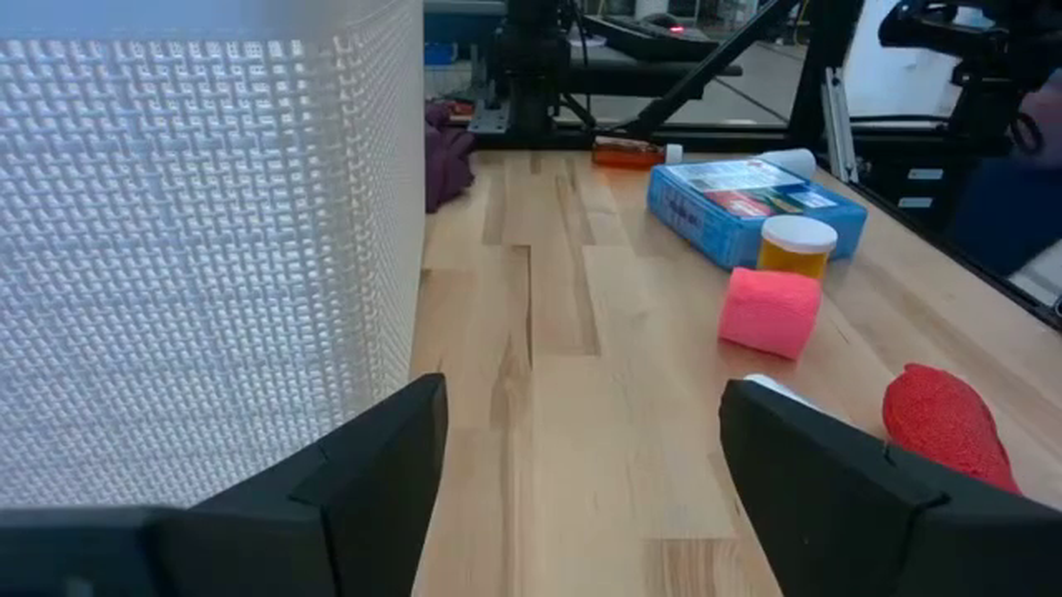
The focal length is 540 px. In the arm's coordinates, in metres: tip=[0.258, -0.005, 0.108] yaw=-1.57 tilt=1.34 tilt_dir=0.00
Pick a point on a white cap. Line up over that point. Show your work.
White cap: at (798, 232)
Where the gripper would land: below the image
Gap right in the image ~ 0.177 m
Gap up in the image ~ 0.266 m
Image right, in the arm's axes = (cos(yaw), sin(yaw)) = (cos(-1.57), sin(-1.57)) = (0.001, -1.000)
Image up, in the arm's axes = (-sin(yaw), cos(yaw)) = (1.000, 0.001)
Move = gap right * image right + gap up * image up = 0.177 * (0.001, -1.000) + 0.266 * (1.000, 0.001) = (0.266, -0.177) m
New position = tip + move = (0.258, -0.005) + (0.266, -0.177) = (0.524, -0.182) m
Distance to move = sqrt(0.266**2 + (-0.177)**2) = 0.320 m
Lined up already (within 0.02 m)? 0.320 >= 0.02, so no
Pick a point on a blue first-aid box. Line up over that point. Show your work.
Blue first-aid box: at (714, 198)
Where the gripper would land: below the image
Gap right in the image ~ 0.148 m
Gap up in the image ~ 0.369 m
Image right, in the arm's axes = (cos(yaw), sin(yaw)) = (cos(-1.57), sin(-1.57)) = (0.001, -1.000)
Image up, in the arm's axes = (-sin(yaw), cos(yaw)) = (1.000, 0.001)
Move = gap right * image right + gap up * image up = 0.148 * (0.001, -1.000) + 0.369 * (1.000, 0.001) = (0.369, -0.148) m
New position = tip + move = (0.258, -0.005) + (0.369, -0.148) = (0.627, -0.153) m
Distance to move = sqrt(0.369**2 + (-0.148)**2) = 0.398 m
Lined up already (within 0.02 m)? 0.398 >= 0.02, so no
